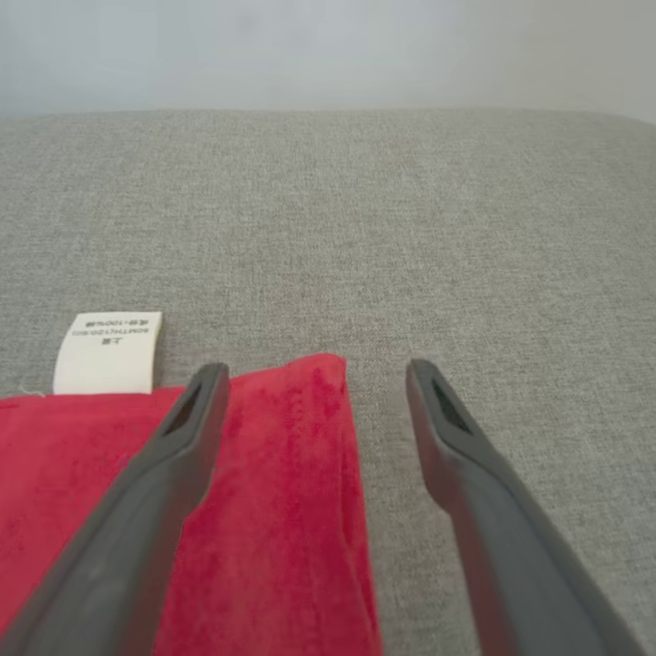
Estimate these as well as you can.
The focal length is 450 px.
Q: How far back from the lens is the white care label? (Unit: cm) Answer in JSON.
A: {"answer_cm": 13.8}
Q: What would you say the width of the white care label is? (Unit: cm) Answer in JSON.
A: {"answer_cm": 2.9}
